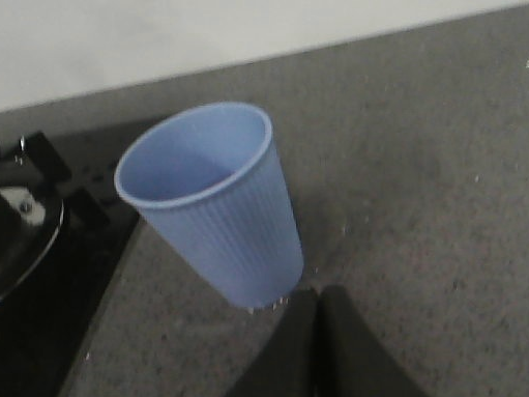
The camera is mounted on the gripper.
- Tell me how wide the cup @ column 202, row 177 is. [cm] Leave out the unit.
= 7.3
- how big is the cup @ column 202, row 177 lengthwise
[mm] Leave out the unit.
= 115
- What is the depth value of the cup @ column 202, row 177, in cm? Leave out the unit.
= 30.1
